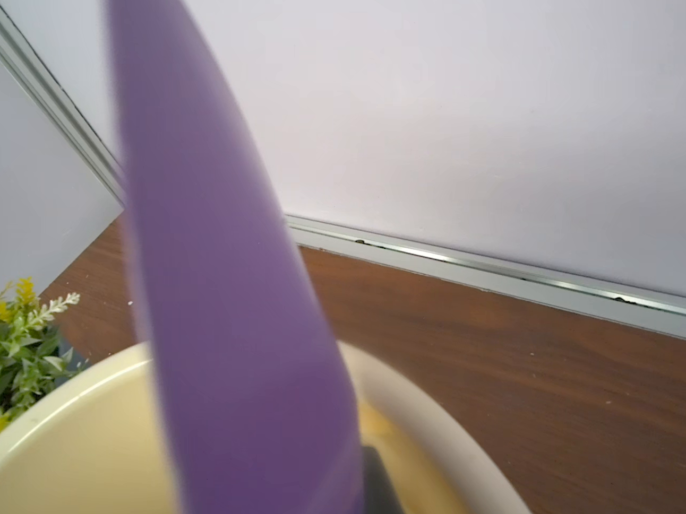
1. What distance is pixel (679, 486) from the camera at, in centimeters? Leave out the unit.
23.5
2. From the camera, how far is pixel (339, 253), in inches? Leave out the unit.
16.3
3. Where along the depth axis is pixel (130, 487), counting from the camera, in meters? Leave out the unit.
0.154
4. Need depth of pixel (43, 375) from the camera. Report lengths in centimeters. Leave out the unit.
18.8
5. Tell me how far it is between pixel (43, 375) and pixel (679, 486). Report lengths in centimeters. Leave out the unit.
38.7
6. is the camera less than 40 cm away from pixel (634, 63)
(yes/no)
yes
